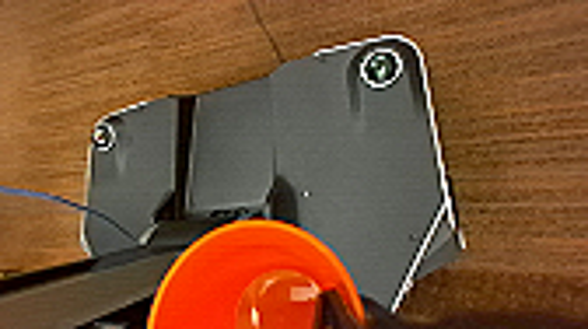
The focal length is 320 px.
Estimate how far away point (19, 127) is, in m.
0.98
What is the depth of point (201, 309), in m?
0.15
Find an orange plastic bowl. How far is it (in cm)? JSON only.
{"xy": [246, 278], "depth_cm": 16.6}
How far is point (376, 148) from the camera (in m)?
0.42
